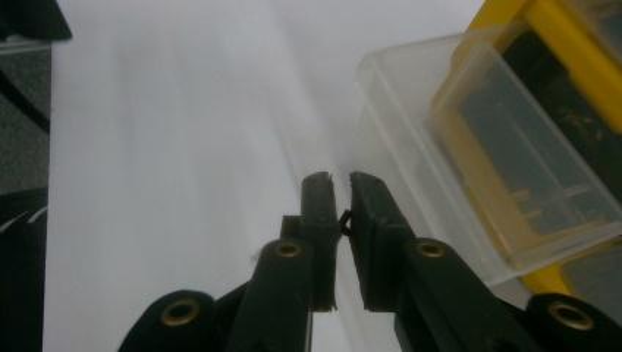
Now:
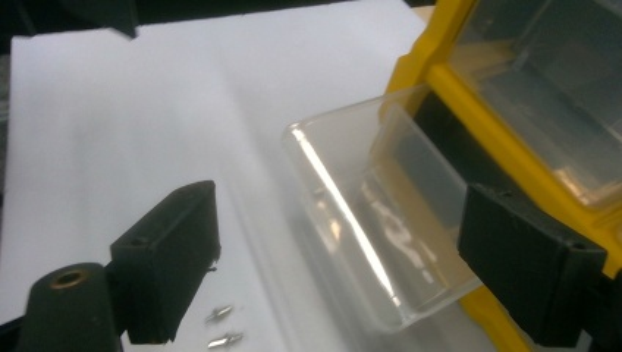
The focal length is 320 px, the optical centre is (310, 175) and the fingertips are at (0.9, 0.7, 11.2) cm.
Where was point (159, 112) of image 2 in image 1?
[204, 42]
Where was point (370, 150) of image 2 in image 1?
[433, 98]
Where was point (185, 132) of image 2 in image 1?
[232, 65]
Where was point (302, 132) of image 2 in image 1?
[379, 64]
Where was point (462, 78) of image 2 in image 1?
[578, 15]
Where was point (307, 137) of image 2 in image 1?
[382, 69]
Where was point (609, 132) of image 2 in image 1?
out of view
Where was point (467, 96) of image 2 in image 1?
[581, 35]
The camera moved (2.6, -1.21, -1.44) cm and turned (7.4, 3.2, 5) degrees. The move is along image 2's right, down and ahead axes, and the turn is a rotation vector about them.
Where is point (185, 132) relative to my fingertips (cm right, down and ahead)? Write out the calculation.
Match in image 1: (232, 65)
Lens distortion: small
With the camera's turn undone = (232, 65) rotated by (-7.4, -3.2, -5) degrees = (208, 116)
Parallax in x = 208 - 185 = 23 px
Pixels from centre = 208 - 310 = -102 px
Depth = (focal length * move right - pixels from centre * move ahead) / parallax = (320 * 2.6 - (-102) * (-1.44)) / 23 = (832 - 146.88) / 23 = 685.12 / 23 = 29.8 cm
Right of the camera = (x - centre x) * depth / focal length = (185 - 310) * 29.8 / 320 = -11.6 cm
Down from the camera = (y - centre y) * depth / focal length = (132 - 175) * 29.8 / 320 = -4.0 cm
Offset = (right, down, depth) - fingertips = (-11.6, -4.0, 29.8) - (0.9, 0.7, 11.2) = (-12.5, -4.7, 18.6) cm
Between the fingers? no
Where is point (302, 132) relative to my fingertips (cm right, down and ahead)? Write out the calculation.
Match in image 1: (379, 64)
Lens distortion: small
With the camera's turn undone = (379, 64) rotated by (-7.4, -3.2, -5) degrees = (351, 105)
Parallax in x = 351 - 302 = 49 px
Pixels from centre = 351 - 310 = 41 px
Depth = (focal length * move right - pixels from centre * move ahead) / parallax = (320 * 2.6 - 41 * (-1.44)) / 49 = (832 - (-59.04)) / 49 = 891.04 / 49 = 18.2 cm
Right of the camera = (x - centre x) * depth / focal length = (302 - 310) * 18.2 / 320 = -0.5 cm
Down from the camera = (y - centre y) * depth / focal length = (132 - 175) * 18.2 / 320 = -2.4 cm
Offset = (right, down, depth) - fingertips = (-0.5, -2.4, 18.2) - (0.9, 0.7, 11.2) = (-1.4, -3.1, 7.0) cm
Between the fingers? no
